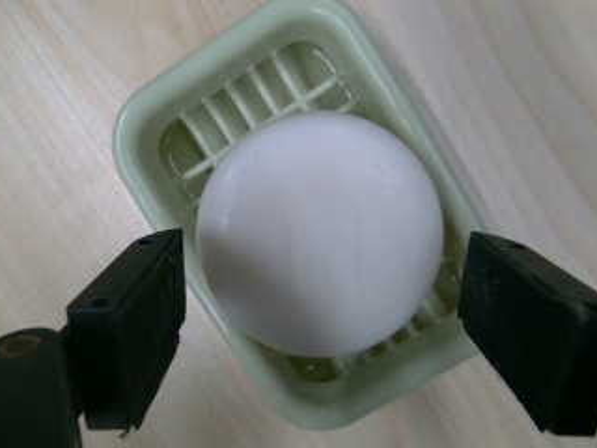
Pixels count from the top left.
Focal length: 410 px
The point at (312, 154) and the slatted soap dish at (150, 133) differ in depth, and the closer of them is the point at (312, 154).
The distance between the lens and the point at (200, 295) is 123 millimetres.
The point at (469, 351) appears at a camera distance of 125 millimetres.
